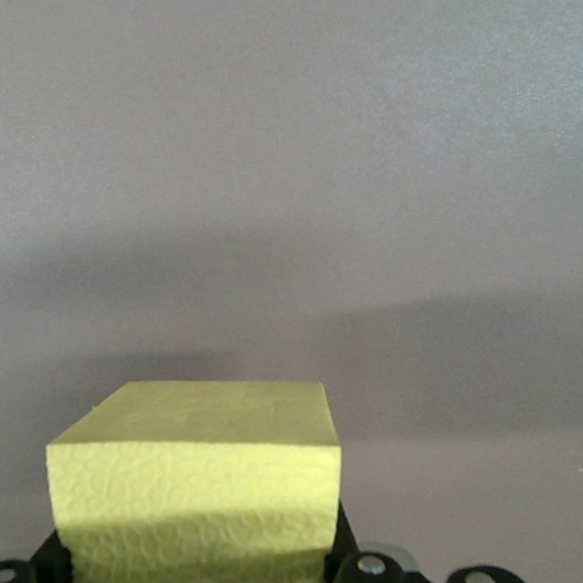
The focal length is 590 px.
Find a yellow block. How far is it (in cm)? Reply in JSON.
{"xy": [193, 490], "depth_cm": 12.1}
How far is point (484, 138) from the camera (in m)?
0.250
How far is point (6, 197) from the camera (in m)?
0.278
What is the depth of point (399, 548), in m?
0.291
